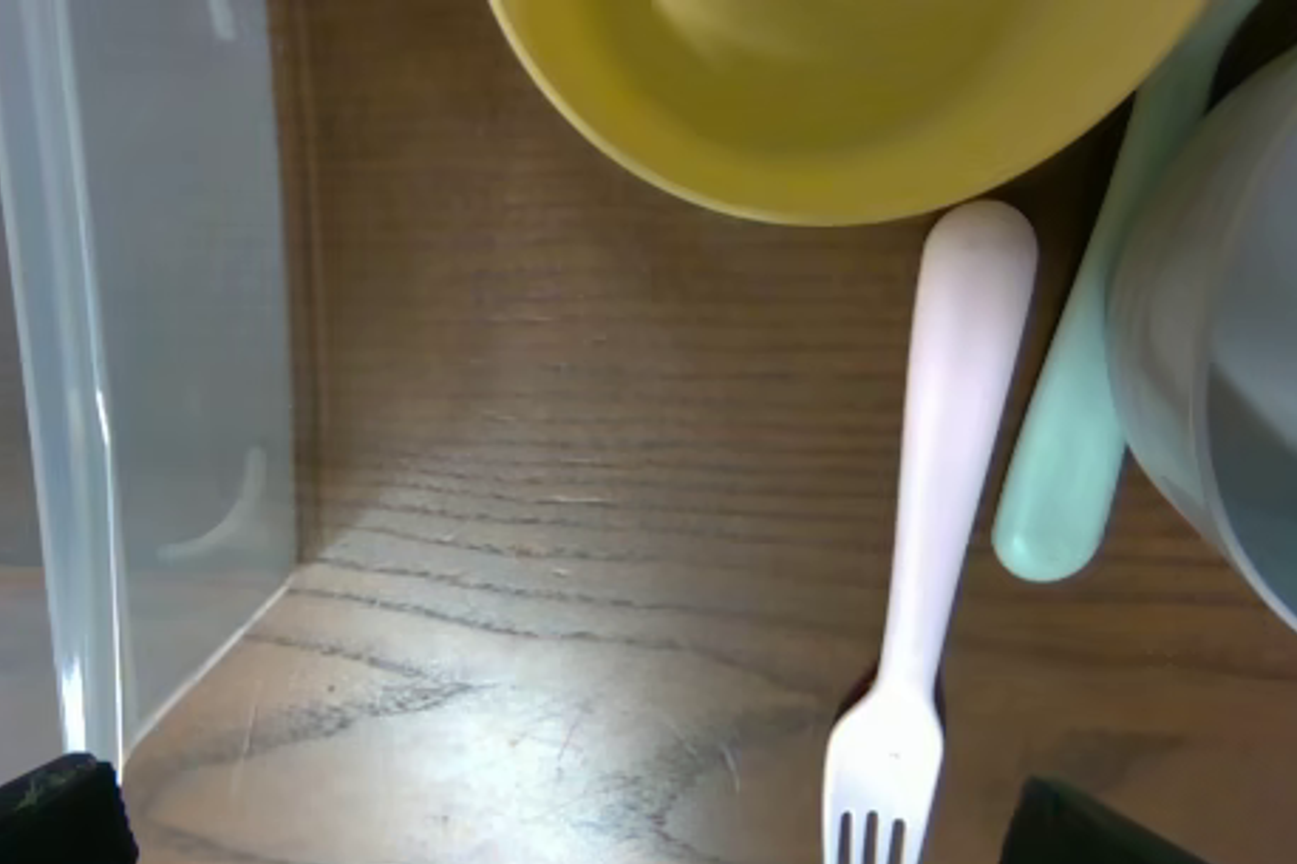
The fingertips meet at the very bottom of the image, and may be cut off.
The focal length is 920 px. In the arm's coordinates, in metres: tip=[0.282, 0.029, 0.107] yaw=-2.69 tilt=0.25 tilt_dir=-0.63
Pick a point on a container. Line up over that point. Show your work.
Container: pixel (1287, 307)
Where the gripper would land: (617, 549)
Offset right in the picture ≈ 0.129 m
Offset up in the picture ≈ 0.056 m
Picture right, in the arm's axes = (cos(yaw), sin(yaw)) = (cos(-2.69), sin(-2.69)) = (-0.900, -0.436)
Picture up, in the arm's axes = (-sin(yaw), cos(yaw)) = (0.436, -0.900)
Move = offset right × picture right + offset up × picture up = 0.129 × (-0.900, -0.436) + 0.056 × (0.436, -0.900) = (-0.092, -0.107) m
Goal = tip + move = (0.282, 0.029) + (-0.092, -0.107) = (0.190, -0.078) m
Length of the move = √((-0.092)² + (-0.107)²) = 0.141 m
Already lined up (within 0.02 m)? 0.141 ≥ 0.02, so no
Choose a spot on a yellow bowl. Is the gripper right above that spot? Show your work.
Yellow bowl: pixel (808, 111)
Where the gripper would land: (617, 549)
Offset right in the picture ≈ 0.036 m
Offset up in the picture ≈ 0.093 m
Picture right, in the arm's axes = (cos(yaw), sin(yaw)) = (cos(-2.69), sin(-2.69)) = (-0.900, -0.436)
Picture up, in the arm's axes = (-sin(yaw), cos(yaw)) = (0.436, -0.900)
Move = offset right × picture right + offset up × picture up = 0.036 × (-0.900, -0.436) + 0.093 × (0.436, -0.900) = (0.008, -0.099) m
Goal = tip + move = (0.282, 0.029) + (0.008, -0.099) = (0.290, -0.070) m
Length of the move = √(0.008² + (-0.099)²) = 0.099 m
Lined up (within 0.02 m)? 0.099 ≥ 0.02, so no
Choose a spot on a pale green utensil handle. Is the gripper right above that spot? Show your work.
Pale green utensil handle: pixel (1074, 448)
Where the gripper would land: (617, 549)
Offset right in the picture ≈ 0.092 m
Offset up in the picture ≈ 0.027 m
Picture right, in the arm's axes = (cos(yaw), sin(yaw)) = (cos(-2.69), sin(-2.69)) = (-0.900, -0.436)
Picture up, in the arm's axes = (-sin(yaw), cos(yaw)) = (0.436, -0.900)
Move = offset right × picture right + offset up × picture up = 0.092 × (-0.900, -0.436) + 0.027 × (0.436, -0.900) = (-0.071, -0.064) m
Goal = tip + move = (0.282, 0.029) + (-0.071, -0.064) = (0.211, -0.035) m
Length of the move = √((-0.071)² + (-0.064)²) = 0.096 m
Lined up (within 0.02 m)? 0.096 ≥ 0.02, so no
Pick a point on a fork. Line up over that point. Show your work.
Fork: pixel (884, 752)
Where the gripper would land: (617, 549)
Offset right in the picture ≈ 0.062 m
Offset up in the picture ≈ -0.044 m
Picture right, in the arm's axes = (cos(yaw), sin(yaw)) = (cos(-2.69), sin(-2.69)) = (-0.900, -0.436)
Picture up, in the arm's axes = (-sin(yaw), cos(yaw)) = (0.436, -0.900)
Move = offset right × picture right + offset up × picture up = 0.062 × (-0.900, -0.436) + (-0.044) × (0.436, -0.900) = (-0.075, 0.013) m
Goal = tip + move = (0.282, 0.029) + (-0.075, 0.013) = (0.207, 0.042) m
Length of the move = √((-0.075)² + 0.013²) = 0.076 m
Already lined up (within 0.02 m)? 0.076 ≥ 0.02, so no
